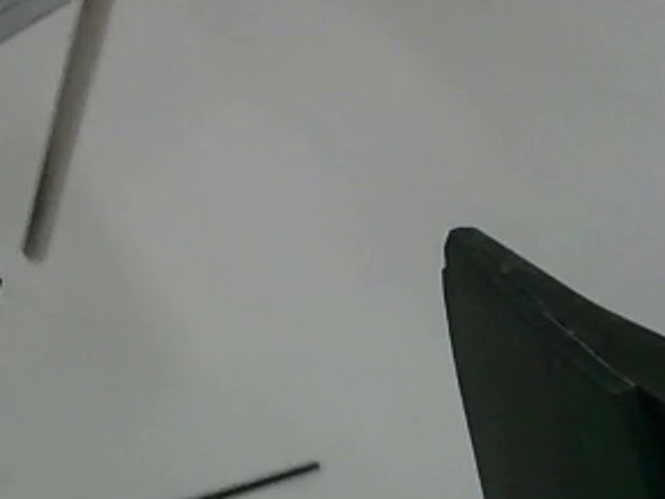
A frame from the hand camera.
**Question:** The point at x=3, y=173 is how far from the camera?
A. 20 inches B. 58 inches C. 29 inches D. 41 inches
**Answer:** A.

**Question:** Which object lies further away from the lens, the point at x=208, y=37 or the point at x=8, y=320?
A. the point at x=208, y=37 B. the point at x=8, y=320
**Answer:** A.

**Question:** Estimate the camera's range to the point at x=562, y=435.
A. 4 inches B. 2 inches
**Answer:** A.

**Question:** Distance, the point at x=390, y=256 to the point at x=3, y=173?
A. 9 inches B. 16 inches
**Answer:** A.

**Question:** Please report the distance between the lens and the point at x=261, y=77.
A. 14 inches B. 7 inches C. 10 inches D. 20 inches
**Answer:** D.

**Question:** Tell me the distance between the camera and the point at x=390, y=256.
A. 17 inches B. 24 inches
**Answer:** A.

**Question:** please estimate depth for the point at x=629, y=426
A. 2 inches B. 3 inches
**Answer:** B.

